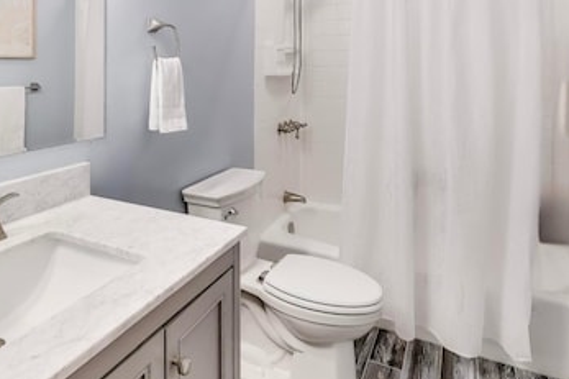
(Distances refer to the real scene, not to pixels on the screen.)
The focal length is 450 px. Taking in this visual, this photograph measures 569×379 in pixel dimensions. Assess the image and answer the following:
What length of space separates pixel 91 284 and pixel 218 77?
1.32m

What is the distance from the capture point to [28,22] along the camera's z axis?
1.11 meters

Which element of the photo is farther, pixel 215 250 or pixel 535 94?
pixel 535 94

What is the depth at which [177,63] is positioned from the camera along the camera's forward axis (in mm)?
1633

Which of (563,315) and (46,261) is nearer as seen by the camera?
(46,261)

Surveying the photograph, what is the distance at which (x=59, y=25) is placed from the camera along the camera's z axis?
3.95 feet

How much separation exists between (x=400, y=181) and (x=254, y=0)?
4.09 feet

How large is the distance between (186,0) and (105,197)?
2.97ft

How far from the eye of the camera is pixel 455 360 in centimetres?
227

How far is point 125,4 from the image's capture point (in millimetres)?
1455

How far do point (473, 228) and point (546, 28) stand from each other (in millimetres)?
877

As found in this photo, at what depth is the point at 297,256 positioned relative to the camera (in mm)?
2033

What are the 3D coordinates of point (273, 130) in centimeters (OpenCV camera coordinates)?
(-9, -37, 272)

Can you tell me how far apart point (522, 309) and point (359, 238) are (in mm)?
676

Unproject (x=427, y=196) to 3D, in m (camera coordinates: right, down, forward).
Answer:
(0.63, 0.01, 2.17)

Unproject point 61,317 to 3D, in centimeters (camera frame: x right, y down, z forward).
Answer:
(-38, 21, 73)

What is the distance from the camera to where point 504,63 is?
6.55 feet

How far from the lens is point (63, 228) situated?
1106mm

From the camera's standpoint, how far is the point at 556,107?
2.25 metres

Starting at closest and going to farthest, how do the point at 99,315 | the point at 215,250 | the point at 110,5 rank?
the point at 99,315 → the point at 215,250 → the point at 110,5

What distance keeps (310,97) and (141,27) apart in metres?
1.69

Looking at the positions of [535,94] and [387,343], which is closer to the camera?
[535,94]

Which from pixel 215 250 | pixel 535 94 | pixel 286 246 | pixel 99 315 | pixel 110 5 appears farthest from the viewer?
pixel 286 246
